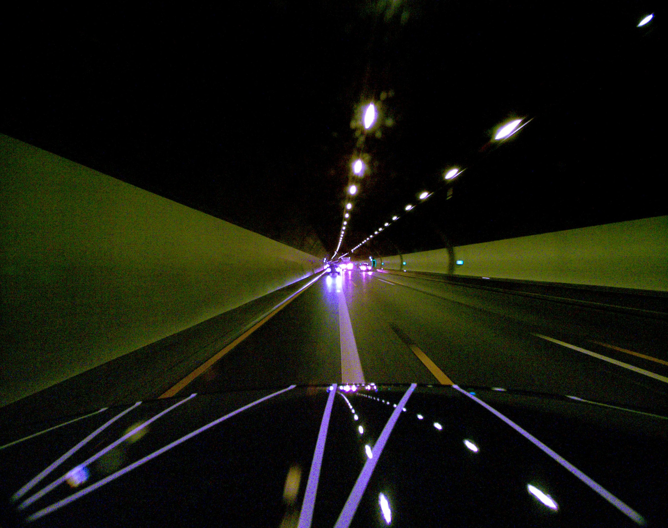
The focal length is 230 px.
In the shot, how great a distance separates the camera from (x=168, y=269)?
17.7 ft

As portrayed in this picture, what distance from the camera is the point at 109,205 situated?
393cm

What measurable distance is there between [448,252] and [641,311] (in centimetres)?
2207

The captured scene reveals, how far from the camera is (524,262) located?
16130 millimetres

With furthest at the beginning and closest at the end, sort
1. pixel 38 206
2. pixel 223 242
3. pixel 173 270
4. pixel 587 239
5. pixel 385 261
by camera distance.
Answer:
pixel 385 261 → pixel 587 239 → pixel 223 242 → pixel 173 270 → pixel 38 206

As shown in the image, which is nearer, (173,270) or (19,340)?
(19,340)

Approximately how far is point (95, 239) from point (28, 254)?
2.85 feet

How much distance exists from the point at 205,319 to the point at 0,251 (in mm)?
4064

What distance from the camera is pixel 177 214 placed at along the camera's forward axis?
551 cm

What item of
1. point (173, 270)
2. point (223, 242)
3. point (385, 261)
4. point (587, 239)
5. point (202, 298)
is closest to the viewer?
point (173, 270)

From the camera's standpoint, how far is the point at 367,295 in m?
12.5

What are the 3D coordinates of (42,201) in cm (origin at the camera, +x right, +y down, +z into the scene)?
(-380, -84, 305)

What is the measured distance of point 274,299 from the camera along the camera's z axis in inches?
427

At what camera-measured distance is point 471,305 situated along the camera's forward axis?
9071 millimetres

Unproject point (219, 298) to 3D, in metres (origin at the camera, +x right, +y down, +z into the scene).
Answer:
(-3.66, 1.01, 7.45)

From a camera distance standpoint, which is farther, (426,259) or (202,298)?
(426,259)

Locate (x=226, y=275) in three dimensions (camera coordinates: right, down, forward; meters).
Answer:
(-3.79, 0.33, 8.19)

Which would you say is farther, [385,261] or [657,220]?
[385,261]

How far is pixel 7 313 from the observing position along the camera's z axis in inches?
107

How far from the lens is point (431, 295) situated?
1203 centimetres

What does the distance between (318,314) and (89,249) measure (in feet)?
18.4

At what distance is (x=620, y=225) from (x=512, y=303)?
656 centimetres

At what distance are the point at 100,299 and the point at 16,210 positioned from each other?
1560mm
